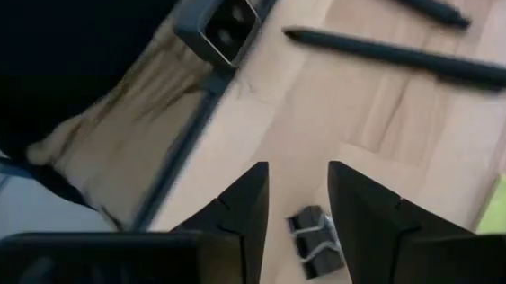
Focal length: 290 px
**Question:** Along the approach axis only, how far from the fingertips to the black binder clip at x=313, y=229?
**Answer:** 28 millimetres.

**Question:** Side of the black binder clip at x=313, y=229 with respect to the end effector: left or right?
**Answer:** Right.

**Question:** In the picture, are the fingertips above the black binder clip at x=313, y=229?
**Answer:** Yes.

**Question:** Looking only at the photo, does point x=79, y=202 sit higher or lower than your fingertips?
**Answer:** Lower.

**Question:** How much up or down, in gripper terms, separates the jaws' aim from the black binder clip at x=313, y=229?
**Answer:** Down by 50 millimetres.

